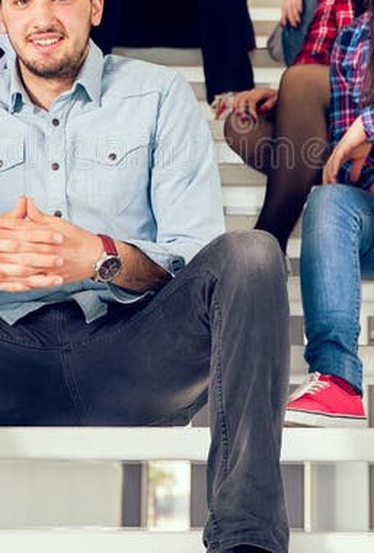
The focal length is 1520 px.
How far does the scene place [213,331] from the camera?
79.7 inches

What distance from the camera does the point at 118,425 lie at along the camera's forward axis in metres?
2.30

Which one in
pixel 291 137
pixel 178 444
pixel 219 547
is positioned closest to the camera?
pixel 219 547

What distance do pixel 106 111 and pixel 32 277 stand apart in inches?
15.6

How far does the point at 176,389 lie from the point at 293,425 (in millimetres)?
195

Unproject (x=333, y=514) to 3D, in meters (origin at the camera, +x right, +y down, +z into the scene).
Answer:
(0.70, 1.12, 7.35)

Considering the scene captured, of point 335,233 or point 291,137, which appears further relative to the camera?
point 291,137

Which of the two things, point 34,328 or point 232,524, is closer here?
point 232,524

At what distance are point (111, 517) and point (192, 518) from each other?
63.5 inches

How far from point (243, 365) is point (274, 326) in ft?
0.23

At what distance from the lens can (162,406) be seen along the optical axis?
88.9 inches

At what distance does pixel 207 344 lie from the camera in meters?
2.12

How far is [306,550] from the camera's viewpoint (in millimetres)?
2029

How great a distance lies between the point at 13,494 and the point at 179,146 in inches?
133

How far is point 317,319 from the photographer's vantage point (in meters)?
2.38

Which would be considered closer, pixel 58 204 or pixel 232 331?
pixel 232 331

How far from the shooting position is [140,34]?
370cm

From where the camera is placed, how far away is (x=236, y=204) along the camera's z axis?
312 centimetres

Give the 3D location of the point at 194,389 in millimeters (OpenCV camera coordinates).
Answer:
(10, 163, 2235)

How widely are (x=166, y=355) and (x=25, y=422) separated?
0.94 ft

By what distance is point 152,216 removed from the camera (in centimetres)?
240

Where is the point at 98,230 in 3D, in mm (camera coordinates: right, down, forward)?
(-139, -72, 2379)

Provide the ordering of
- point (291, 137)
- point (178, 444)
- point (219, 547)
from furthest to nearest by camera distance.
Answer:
1. point (291, 137)
2. point (178, 444)
3. point (219, 547)
